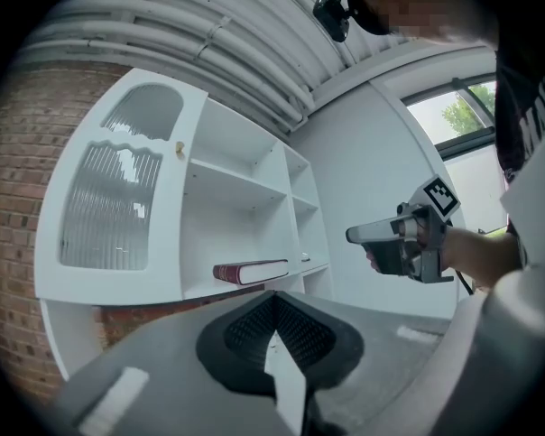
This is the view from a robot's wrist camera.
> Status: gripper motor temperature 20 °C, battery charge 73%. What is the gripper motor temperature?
The gripper motor temperature is 20 °C.
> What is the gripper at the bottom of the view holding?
Nothing, it looks empty.
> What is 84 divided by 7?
12
> whats closer to the camera the point at (219, 245) or the book at (250, 272)
Answer in a sentence.
Pretty sure it's the book at (250, 272).
> Give me the depth of the point at (311, 196). Report lengths in centimeters. Tell me briefly.
Roughly 78.7 centimeters from the viewpoint.
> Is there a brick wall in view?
Yes, on the left.
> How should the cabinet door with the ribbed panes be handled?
Move it gently by its small knob.
